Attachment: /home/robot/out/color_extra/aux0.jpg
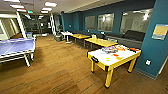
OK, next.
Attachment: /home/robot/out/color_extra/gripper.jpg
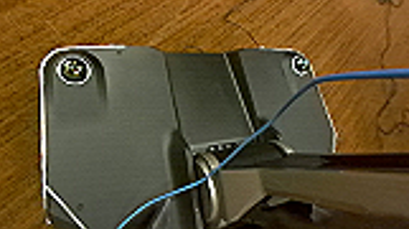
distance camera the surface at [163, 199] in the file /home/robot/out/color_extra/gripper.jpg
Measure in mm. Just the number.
391
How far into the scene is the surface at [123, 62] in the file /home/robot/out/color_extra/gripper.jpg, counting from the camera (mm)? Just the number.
455
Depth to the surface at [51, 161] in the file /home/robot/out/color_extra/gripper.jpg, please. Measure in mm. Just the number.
366
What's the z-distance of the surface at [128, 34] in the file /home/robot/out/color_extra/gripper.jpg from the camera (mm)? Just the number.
552
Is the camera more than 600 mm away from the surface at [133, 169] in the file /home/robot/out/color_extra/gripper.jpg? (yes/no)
no
